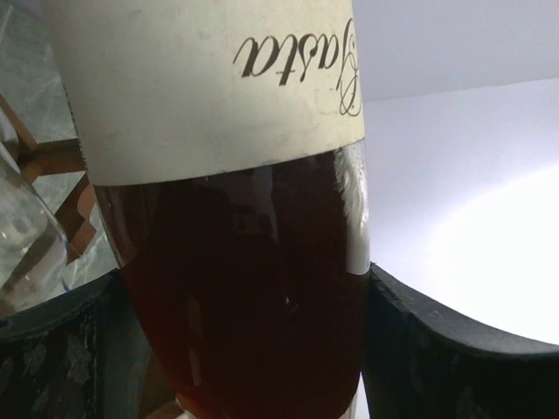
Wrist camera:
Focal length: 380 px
The spot at <401, 324> appears at a camera distance of 8.8 centimetres.
The 3D distance between the spot at <418, 31> and the spot at <458, 215> comes to 39.3 centimetres.
The z-distance from the camera to the spot at <271, 114> is 7.4 centimetres.
Seen from the camera, of the spot at <458, 215> and the spot at <267, 118> the further one is the spot at <458, 215>.
When the spot at <418, 31> and the spot at <472, 393> are compared by camera distance, the farther is the spot at <418, 31>.
From where the picture was taken, the spot at <486, 36> is about 58.2 centimetres away.
